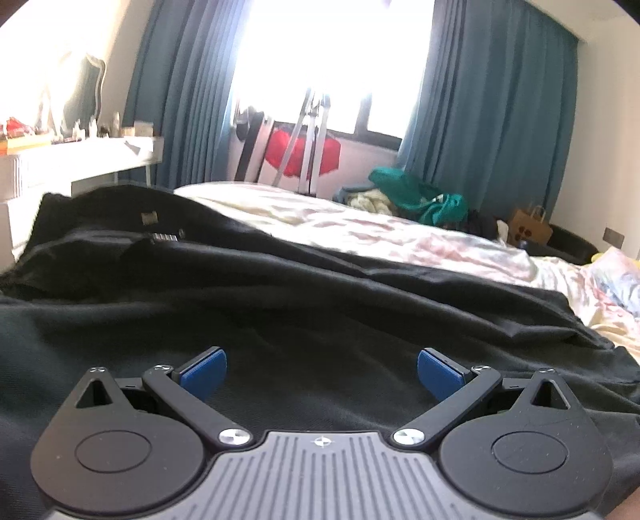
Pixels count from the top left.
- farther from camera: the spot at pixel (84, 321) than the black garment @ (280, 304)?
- No.
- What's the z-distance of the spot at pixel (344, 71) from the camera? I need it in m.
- About 1.674 m from the camera.
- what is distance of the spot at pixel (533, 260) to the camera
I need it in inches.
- 30.1 in, roughly.
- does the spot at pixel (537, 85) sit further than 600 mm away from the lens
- Yes.
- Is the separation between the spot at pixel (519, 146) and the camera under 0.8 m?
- No.
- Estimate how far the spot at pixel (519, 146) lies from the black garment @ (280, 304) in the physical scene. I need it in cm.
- It comes to 217.1 cm.
